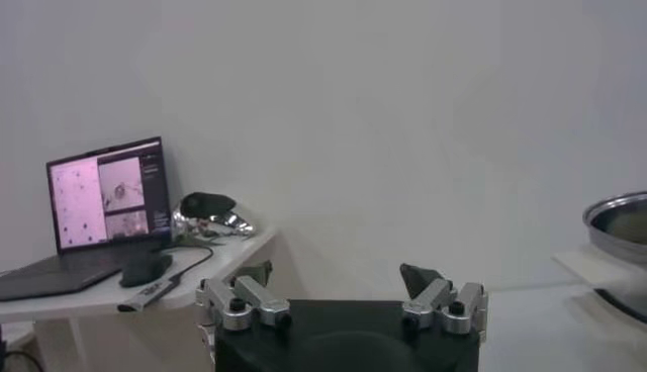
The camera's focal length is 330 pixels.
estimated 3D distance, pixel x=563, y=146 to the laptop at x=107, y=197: 103.4 centimeters.
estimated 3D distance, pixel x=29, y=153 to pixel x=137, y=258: 67.6 centimeters.
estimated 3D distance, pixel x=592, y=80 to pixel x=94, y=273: 98.4 centimeters.
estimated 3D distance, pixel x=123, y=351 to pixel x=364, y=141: 89.2 centimeters.
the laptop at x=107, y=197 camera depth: 83.5 centimeters.
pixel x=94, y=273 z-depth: 60.5 centimeters.
